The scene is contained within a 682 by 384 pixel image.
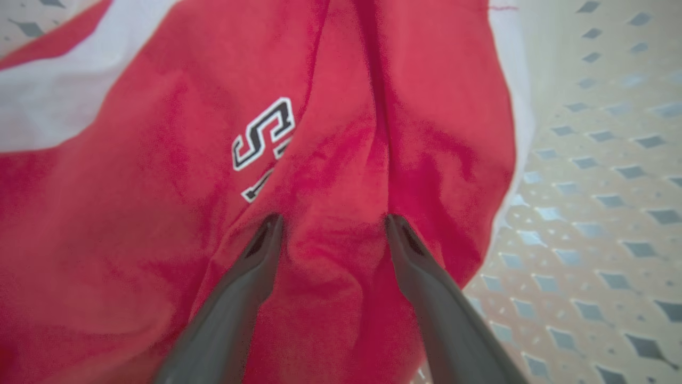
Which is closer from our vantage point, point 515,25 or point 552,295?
point 552,295

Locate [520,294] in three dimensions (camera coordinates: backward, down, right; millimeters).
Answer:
(-90, 31, 63)

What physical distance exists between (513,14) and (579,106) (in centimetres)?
4.9

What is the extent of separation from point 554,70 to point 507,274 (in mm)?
85

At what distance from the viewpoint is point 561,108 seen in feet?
0.33

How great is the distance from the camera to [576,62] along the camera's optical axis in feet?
0.31

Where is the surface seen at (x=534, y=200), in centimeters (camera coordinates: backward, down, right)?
(-10.1, -0.2, 7.6)

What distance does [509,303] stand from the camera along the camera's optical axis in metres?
0.09

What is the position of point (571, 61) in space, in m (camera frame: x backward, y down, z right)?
(-0.095, -0.056, 0.088)

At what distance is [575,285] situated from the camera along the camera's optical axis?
78 millimetres

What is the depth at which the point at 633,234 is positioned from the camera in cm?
7.0

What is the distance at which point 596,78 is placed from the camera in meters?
0.09

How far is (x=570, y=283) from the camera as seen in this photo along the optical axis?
0.08m

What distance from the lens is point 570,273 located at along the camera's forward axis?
80mm

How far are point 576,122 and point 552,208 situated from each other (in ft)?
0.11

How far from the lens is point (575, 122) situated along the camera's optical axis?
0.10 metres

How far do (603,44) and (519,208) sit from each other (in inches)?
2.53

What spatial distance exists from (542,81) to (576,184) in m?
0.05

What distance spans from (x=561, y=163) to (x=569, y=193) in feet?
0.04
